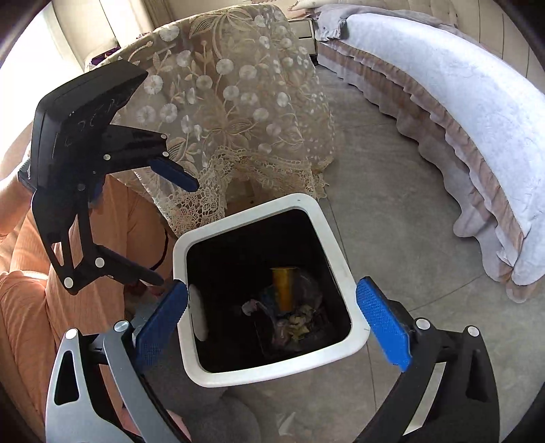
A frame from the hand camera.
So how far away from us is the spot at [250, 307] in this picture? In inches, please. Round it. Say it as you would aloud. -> fifteen inches
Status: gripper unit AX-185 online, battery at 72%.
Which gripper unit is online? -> The gripper unit online is AX-185.
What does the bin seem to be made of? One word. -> Plastic
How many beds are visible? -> There is one bed visible.
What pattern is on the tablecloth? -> The tablecloth has a floral pattern with pale round blooms.
